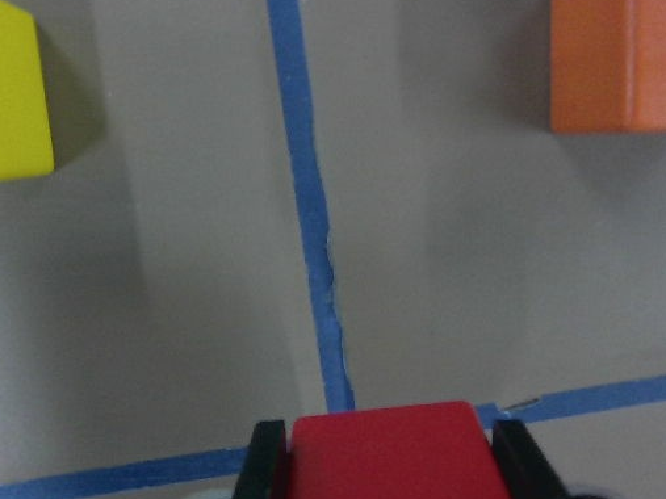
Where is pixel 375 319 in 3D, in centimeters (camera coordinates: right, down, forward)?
(1.4, 2.4, 20.8)

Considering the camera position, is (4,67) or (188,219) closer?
(4,67)

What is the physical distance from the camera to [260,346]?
0.207 m

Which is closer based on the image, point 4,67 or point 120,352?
point 4,67

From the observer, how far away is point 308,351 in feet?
0.682

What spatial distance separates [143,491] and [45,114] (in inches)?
5.09

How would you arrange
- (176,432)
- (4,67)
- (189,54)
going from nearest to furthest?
1. (4,67)
2. (189,54)
3. (176,432)

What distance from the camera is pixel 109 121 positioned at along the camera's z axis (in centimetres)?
19.1

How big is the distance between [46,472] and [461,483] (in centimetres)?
14.7

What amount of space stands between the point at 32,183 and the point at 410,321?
0.130 meters

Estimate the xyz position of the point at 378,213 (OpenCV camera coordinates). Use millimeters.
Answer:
(15, -12, 202)

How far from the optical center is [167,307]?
202 millimetres

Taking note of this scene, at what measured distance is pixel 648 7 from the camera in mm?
149

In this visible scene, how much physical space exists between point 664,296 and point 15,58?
0.220 meters

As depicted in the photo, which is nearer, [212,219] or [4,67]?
[4,67]

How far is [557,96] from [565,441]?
0.399 ft

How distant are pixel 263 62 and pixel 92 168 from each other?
0.064 meters

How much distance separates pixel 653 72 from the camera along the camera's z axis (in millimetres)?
152

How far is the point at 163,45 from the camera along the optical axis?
188 millimetres

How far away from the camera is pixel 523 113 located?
200 mm

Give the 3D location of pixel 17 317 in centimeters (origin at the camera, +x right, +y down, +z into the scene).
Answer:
(-10.3, 2.2, 20.0)

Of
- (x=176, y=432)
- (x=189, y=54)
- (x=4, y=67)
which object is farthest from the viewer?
(x=176, y=432)

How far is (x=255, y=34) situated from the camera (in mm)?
190
